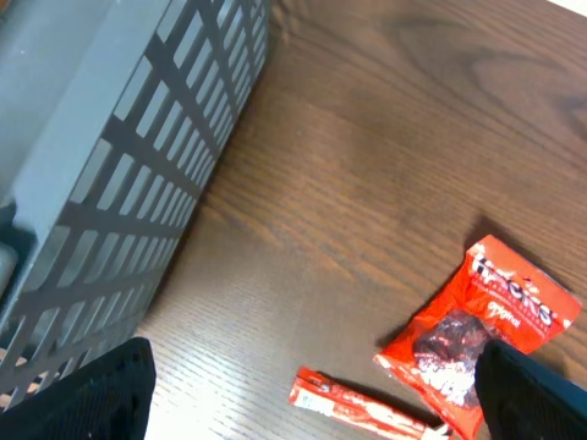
Measured from the camera, the closer of the surface at (290, 254) and the surface at (157, 122) is the surface at (157, 122).
The photo places the surface at (54, 278) at a depth of 161 mm.
From the surface at (488, 66) to the surface at (290, 254) it is 280 mm.
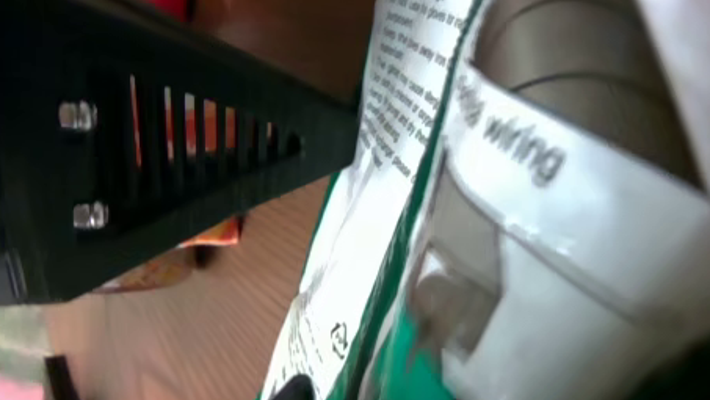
Measured from the camera, the closer of the surface at (19, 41) and the surface at (654, 272) is the surface at (654, 272).
The photo places the surface at (491, 0) at a depth of 85 mm.
From the surface at (654, 272) to the surface at (491, 0) it is 52 mm.
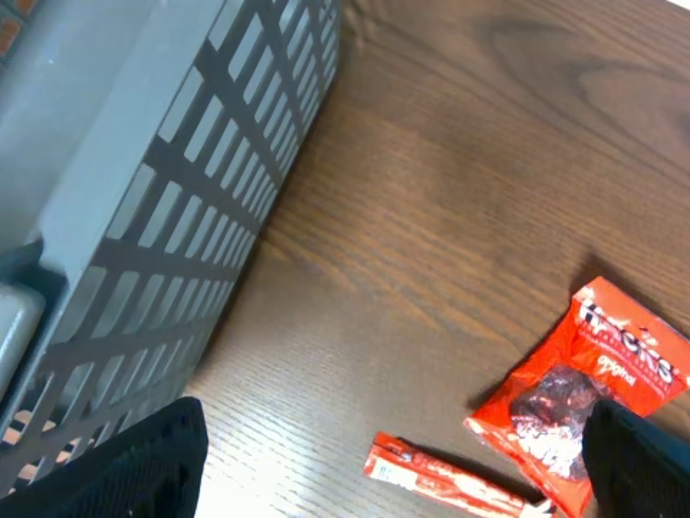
Measured from the camera, the closer of the surface at (259, 206) and the surface at (633, 478) is the surface at (633, 478).
The photo places the surface at (531, 495) at a depth of 350 mm.
From the surface at (36, 42) to the surface at (259, 206) it is 245 mm.
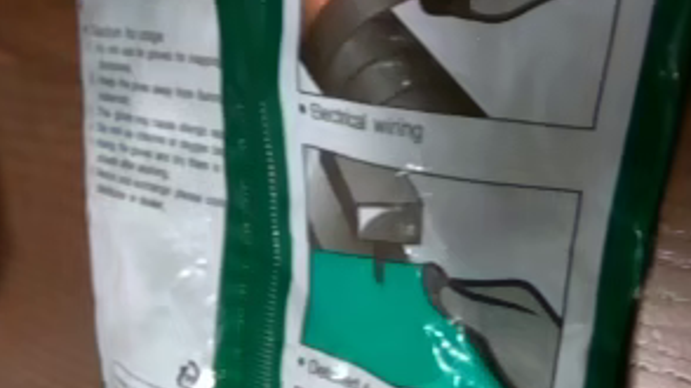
Measured from the camera, the closer of the surface at (278, 92) and the surface at (428, 1) is the surface at (428, 1).
The photo places the surface at (17, 229) at a depth of 226 mm.
From the surface at (17, 229) to the surface at (278, 92) it is 126 mm.
